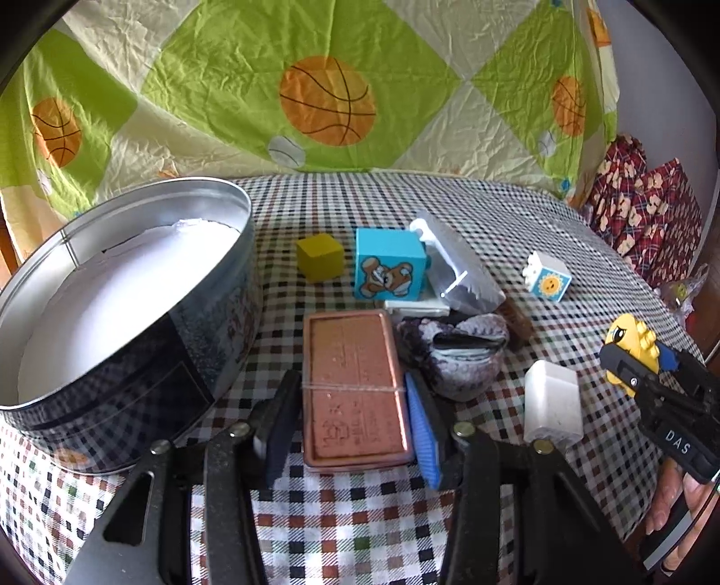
Query: Farther one, the open tin seen at column 135, row 360 or the box seen at column 347, row 342?
Result: The box.
Query: Farther one, point column 444, row 252 or point column 477, row 380?
Result: Point column 444, row 252.
Query: Farther one, point column 201, row 366 or point column 465, row 202?
Result: Point column 465, row 202.
